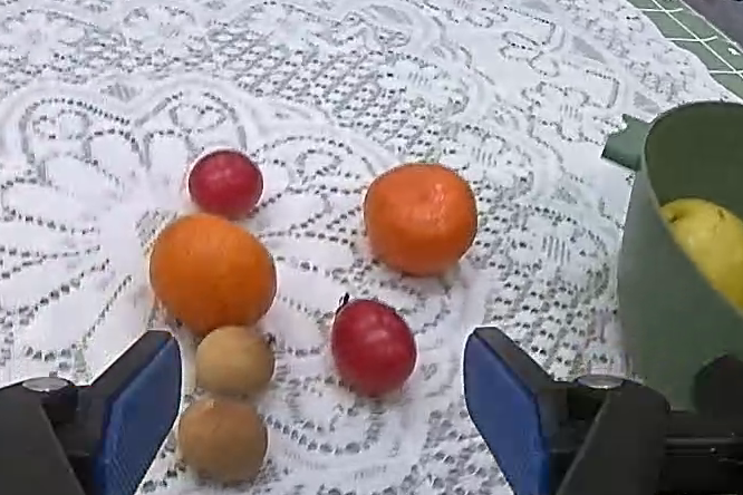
If the photo were flipped horizontally, which side would the orange at pixel (214, 278) be on, right or left? Answer: right
Which side edge of the image is the orange at pixel (214, 278) close to, left or right? Answer: left
